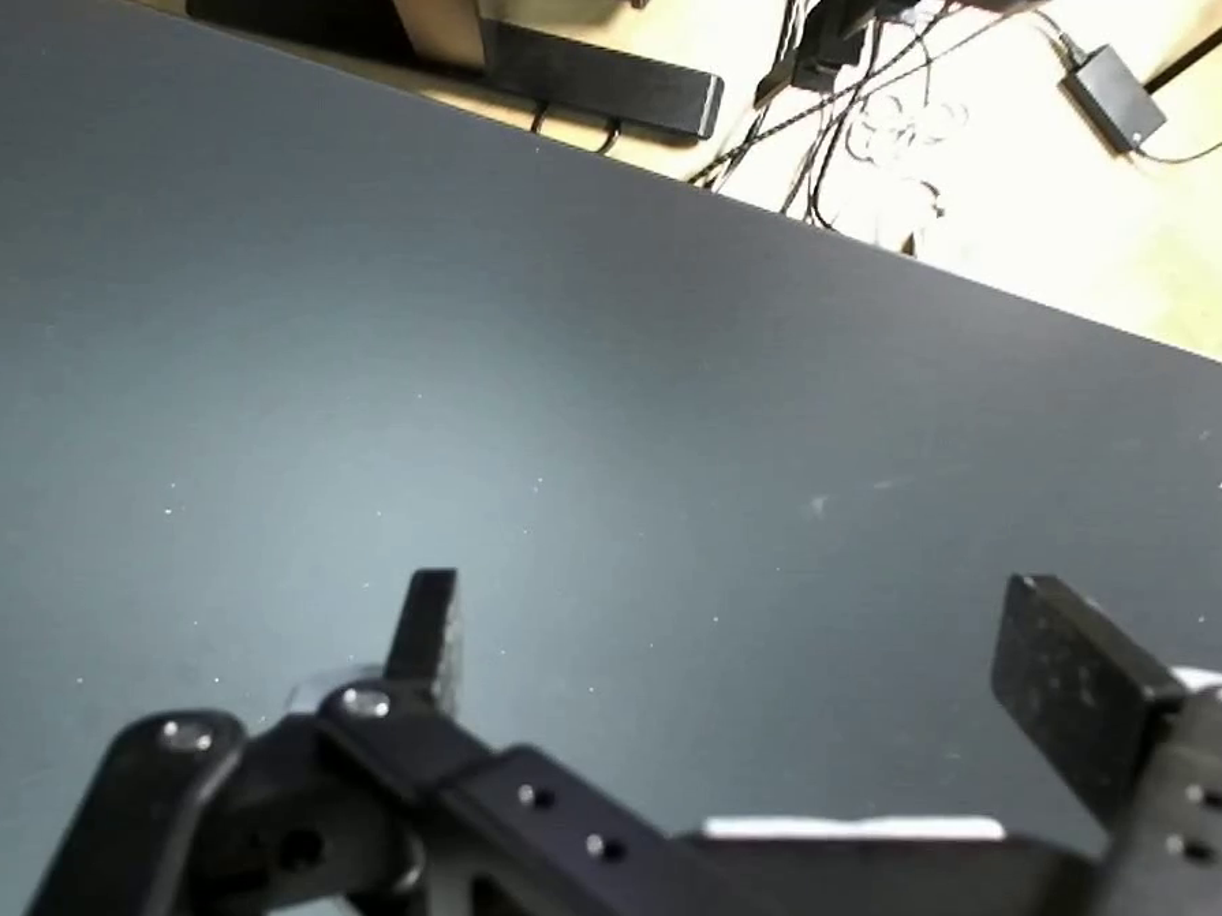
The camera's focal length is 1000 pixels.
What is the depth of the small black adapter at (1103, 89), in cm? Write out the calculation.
True span: about 13.2 cm
Edge pixels: (1082, 62), (1143, 139)
Span in pixels = sqrt((1143 - 1082)^2 + (139 - 62)^2) = 98 px
Distance = focal length * true span / span in pixels = 1000 * 13.2 / 98 = 134.7 cm
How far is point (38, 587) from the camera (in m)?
0.48
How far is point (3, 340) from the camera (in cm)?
46.2
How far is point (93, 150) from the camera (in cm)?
44.9
